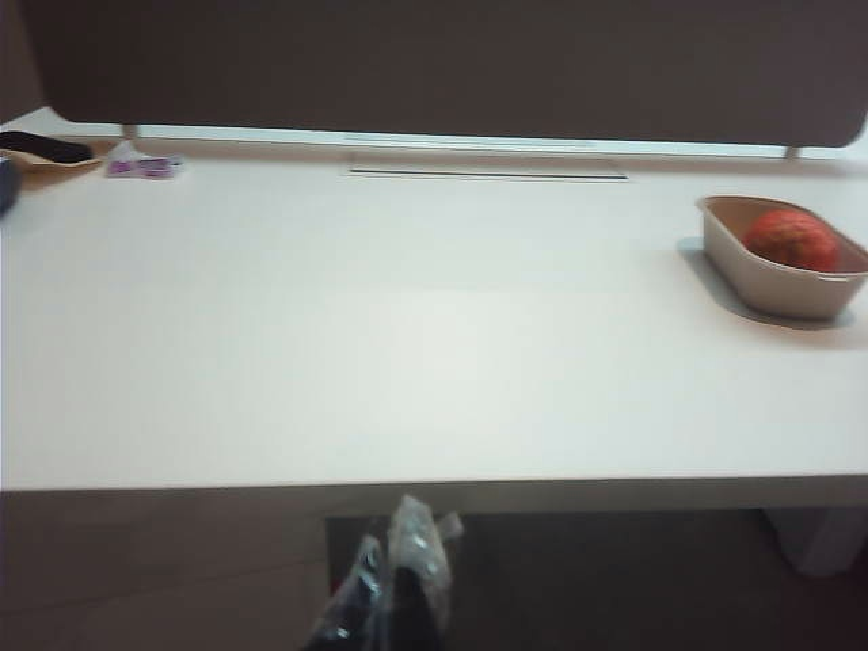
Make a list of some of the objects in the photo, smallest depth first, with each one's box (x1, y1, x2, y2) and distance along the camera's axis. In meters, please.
red round fruit: [742, 209, 838, 271]; 0.484 m
beige plastic container: [698, 197, 868, 319]; 0.488 m
dark blue object: [0, 156, 20, 216]; 0.604 m

